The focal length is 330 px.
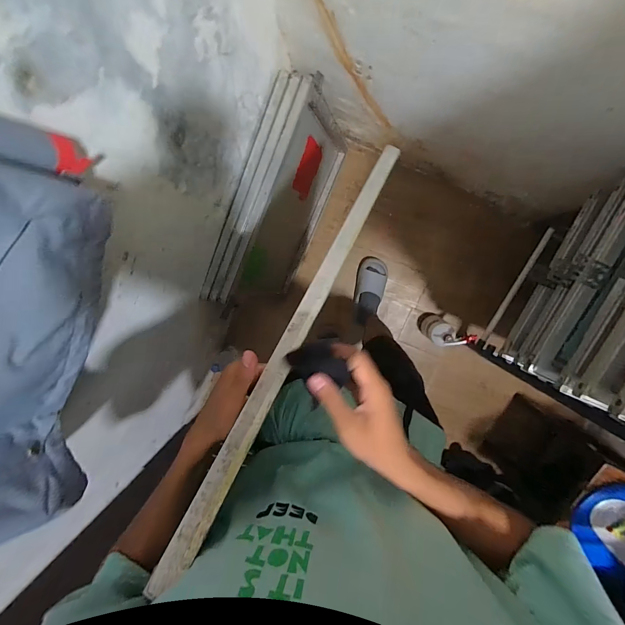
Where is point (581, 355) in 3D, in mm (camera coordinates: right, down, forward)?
(530, 84, 659)

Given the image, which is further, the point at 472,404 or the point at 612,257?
the point at 472,404

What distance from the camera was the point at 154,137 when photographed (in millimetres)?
556

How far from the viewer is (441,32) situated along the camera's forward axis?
0.642 meters

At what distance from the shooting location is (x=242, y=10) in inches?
25.18

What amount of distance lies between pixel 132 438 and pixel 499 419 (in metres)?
1.400

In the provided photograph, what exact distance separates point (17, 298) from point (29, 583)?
79.1cm

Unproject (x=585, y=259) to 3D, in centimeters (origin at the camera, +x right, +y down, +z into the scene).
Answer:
(59.8, -11.5, 73.3)

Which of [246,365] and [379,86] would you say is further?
[379,86]

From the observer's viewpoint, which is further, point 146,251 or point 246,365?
point 146,251

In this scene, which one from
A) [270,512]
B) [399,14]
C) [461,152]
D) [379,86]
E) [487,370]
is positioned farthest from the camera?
[487,370]

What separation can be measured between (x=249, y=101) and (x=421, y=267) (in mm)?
901

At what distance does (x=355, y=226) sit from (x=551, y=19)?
46.0 centimetres

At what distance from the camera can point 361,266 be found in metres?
1.388

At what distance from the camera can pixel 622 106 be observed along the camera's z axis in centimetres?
60.2

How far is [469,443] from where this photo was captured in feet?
4.772

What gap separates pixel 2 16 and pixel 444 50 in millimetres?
723

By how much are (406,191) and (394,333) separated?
588 millimetres

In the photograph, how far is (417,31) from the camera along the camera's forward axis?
66.1 cm

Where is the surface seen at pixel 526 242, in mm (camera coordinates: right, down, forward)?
(841, -276, 1313)

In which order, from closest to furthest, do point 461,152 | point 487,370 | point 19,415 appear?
point 19,415, point 461,152, point 487,370

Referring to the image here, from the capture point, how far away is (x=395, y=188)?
4.383 feet

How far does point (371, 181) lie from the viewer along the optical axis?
52.7cm
